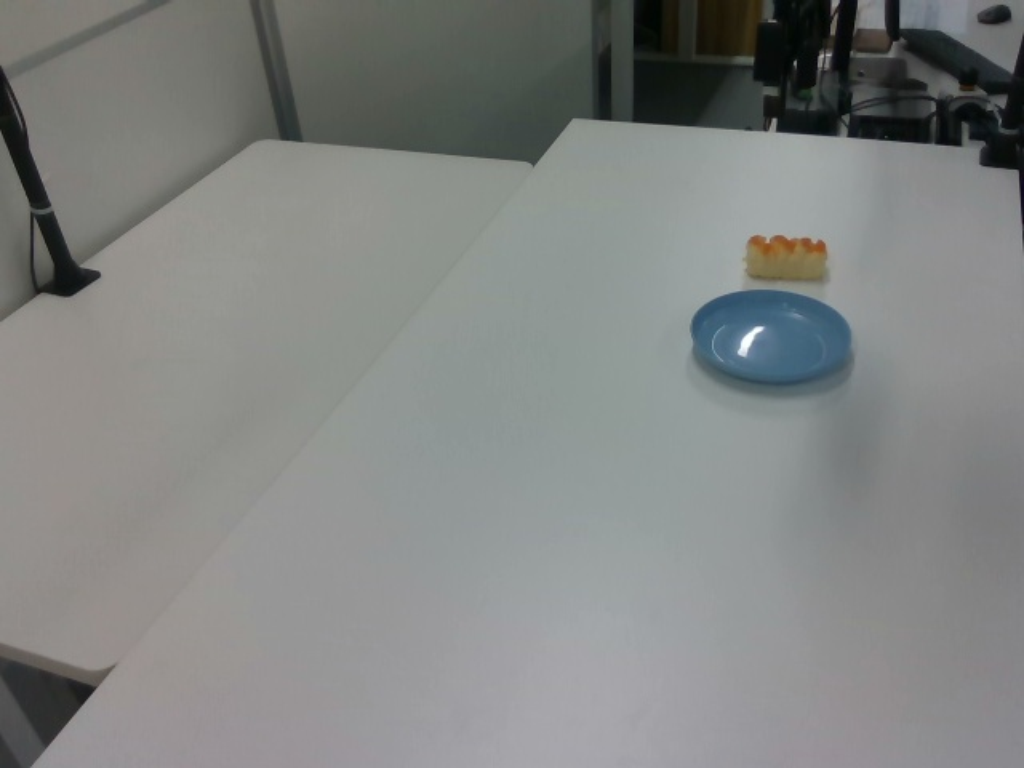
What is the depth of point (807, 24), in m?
0.979
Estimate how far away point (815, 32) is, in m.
1.021
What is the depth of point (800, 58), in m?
1.066
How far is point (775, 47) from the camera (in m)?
0.957
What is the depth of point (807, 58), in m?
1.062
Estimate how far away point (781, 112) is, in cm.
101.4
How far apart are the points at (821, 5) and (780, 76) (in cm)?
12.9
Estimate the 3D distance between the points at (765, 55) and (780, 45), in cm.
1.7
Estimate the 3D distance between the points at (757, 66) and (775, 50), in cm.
2.4
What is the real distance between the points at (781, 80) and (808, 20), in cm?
6.4
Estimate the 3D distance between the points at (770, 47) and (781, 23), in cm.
2.5
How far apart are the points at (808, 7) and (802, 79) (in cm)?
9.8
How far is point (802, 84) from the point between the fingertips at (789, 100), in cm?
4.4
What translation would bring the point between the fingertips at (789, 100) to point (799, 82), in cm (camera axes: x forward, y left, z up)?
2.9, -1.9, 2.8
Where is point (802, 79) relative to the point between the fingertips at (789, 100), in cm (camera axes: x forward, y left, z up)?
2.5, -2.1, 3.0
